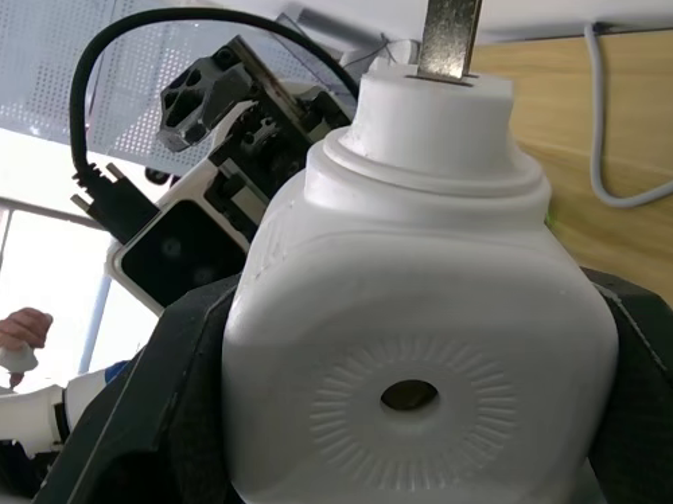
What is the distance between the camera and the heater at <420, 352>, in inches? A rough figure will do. 3 in
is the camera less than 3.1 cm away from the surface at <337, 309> no
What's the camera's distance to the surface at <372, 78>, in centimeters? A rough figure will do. 7 cm
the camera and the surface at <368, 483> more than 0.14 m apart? no
